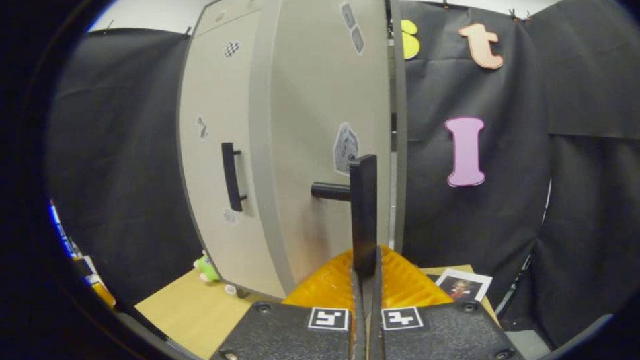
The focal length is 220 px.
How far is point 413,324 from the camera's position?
0.185 feet

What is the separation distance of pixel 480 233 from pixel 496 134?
51.2 cm

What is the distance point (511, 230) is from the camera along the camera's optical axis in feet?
2.24

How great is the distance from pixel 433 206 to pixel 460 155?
0.27m

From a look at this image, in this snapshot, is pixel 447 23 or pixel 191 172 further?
pixel 447 23

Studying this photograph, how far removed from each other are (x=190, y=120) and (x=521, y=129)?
106.3 centimetres

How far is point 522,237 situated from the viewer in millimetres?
655

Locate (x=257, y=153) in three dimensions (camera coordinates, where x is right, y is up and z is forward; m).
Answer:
(-0.036, 0.017, 0.121)

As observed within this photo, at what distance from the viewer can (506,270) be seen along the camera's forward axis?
2.349ft

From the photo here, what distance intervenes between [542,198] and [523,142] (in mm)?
328

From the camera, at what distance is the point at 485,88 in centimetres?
62.1

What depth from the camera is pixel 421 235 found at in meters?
0.86

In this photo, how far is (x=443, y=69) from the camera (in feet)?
2.23

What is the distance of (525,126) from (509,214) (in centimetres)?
46.0

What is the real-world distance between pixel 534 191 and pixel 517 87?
0.54 metres

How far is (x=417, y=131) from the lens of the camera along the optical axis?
30.64 inches

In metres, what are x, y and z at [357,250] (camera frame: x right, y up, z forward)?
(0.021, -0.048, 0.121)

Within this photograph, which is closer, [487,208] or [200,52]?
[200,52]

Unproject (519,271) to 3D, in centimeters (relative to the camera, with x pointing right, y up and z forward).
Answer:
(100.4, -60.2, 67.8)

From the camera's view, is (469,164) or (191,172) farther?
(469,164)

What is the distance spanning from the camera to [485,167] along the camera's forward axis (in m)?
0.69
